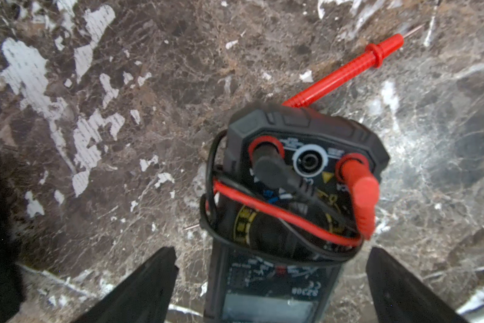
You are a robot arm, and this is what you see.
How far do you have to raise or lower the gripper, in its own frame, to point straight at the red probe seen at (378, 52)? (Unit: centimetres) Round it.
The up/down offset of the red probe seen at (378, 52) from the tool axis, in the gripper frame, is 8 centimetres up.
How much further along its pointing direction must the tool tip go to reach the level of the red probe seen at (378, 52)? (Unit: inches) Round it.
2 inches ahead.
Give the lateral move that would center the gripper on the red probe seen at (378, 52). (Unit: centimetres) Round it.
For the red probe seen at (378, 52): 5 centimetres right.
